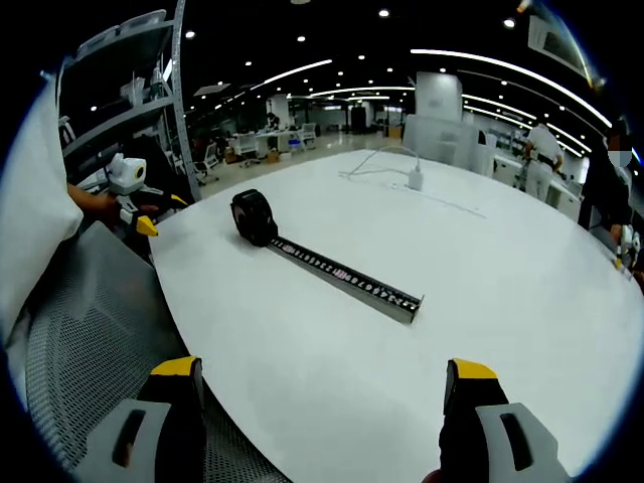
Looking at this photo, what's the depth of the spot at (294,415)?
13.6 cm

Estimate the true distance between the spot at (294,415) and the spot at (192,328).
15.3 cm

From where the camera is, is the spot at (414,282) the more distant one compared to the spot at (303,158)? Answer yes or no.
no

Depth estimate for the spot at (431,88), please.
300.4 cm

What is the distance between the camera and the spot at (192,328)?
20.5 cm

